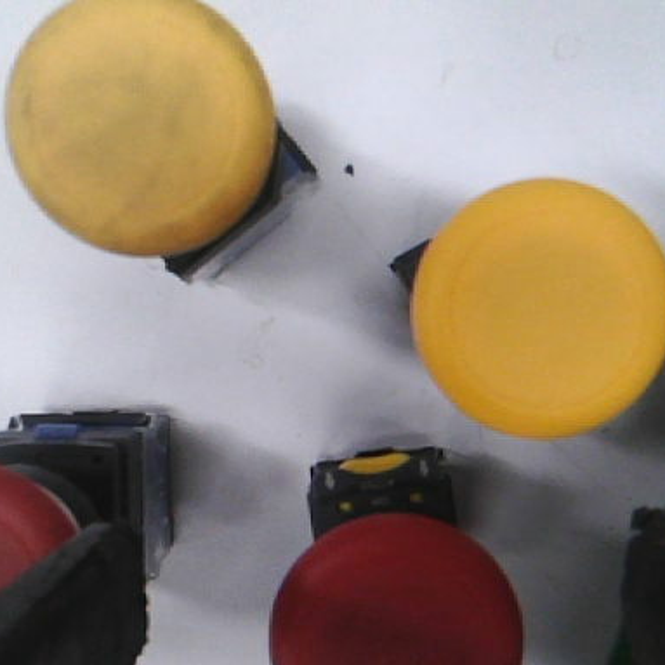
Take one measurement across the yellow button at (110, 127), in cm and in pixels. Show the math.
Actual span ≈ 3.8 cm
Edges: (7, 127), (275, 127)
Span in the image = 275 - 7 = 268 px
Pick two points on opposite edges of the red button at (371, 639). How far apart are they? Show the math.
Actual span ≈ 3.8 cm
Edges: (271, 639), (521, 639)
Span in the image = 521 - 271 = 250 px
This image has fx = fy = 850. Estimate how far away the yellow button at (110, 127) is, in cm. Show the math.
Depth = focal length * actual span / span in the image = 850 * 3.8 / 268 = 12.1 cm
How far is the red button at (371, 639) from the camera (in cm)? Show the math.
Depth = focal length * actual span / span in the image = 850 * 3.8 / 250 = 12.9 cm
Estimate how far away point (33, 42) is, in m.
0.122
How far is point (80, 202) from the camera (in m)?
0.123
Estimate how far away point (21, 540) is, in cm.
12.5
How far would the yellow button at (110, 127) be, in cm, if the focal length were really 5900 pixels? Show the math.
Depth = focal length * actual span / span in the image = 5900 * 3.8 / 268 = 83.7 cm
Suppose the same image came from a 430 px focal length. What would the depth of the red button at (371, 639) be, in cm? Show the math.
Depth = focal length * actual span / span in the image = 430 * 3.8 / 250 = 6.5 cm
